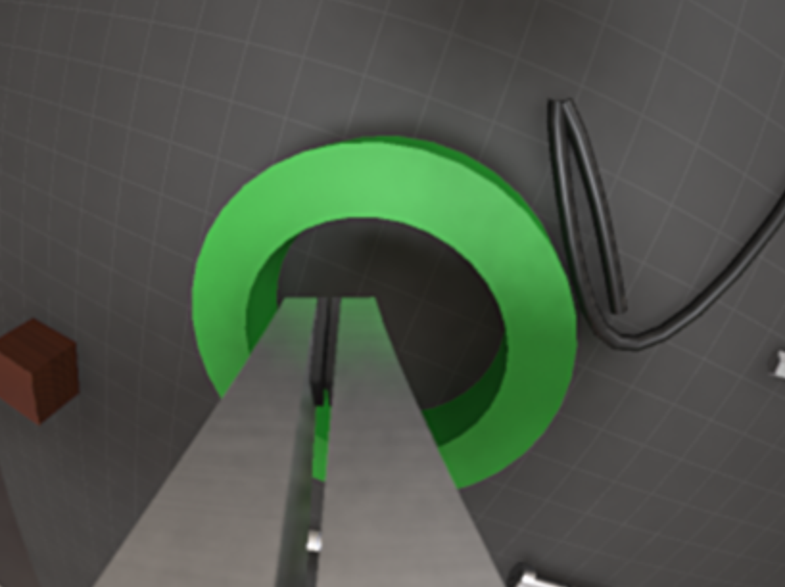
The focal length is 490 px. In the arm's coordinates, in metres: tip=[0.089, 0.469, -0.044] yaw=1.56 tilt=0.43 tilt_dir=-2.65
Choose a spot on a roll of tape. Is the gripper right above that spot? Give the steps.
Roll of tape: at (440, 208)
Where the gripper would land: (373, 252)
Offset right in the image: about 0.022 m
Offset up in the image: about 0.020 m
Image right, in the arm's axes = (cos(yaw), sin(yaw)) = (cos(1.56), sin(1.56)) = (0.011, 1.000)
Image up, in the arm's axes = (-sin(yaw), cos(yaw)) = (-1.000, 0.011)
Move = offset right * image right + offset up * image up = 0.022 * (0.011, 1.000) + 0.020 * (-1.000, 0.011) = (-0.020, 0.022) m
Goal = tip + move = (0.089, 0.469) + (-0.020, 0.022) = (0.069, 0.491) m
Distance to move = sqrt((-0.020)^2 + 0.022^2) = 0.030 m
Lined up (within 0.02 m)? 0.030 >= 0.02, so no
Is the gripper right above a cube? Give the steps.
Cube: at (35, 369)
Where the gripper would land: (373, 252)
Offset right in the image: about -0.141 m
Offset up in the image: about -0.049 m
Image right, in the arm's axes = (cos(yaw), sin(yaw)) = (cos(1.56), sin(1.56)) = (0.011, 1.000)
Image up, in the arm's axes = (-sin(yaw), cos(yaw)) = (-1.000, 0.011)
Move = offset right * image right + offset up * image up = -0.141 * (0.011, 1.000) + (-0.049) * (-1.000, 0.011) = (0.047, -0.142) m
Goal = tip + move = (0.089, 0.469) + (0.047, -0.142) = (0.136, 0.327) m
Distance to move = sqrt(0.047^2 + (-0.142)^2) = 0.150 m
Lined up (within 0.02 m)? 0.150 >= 0.02, so no
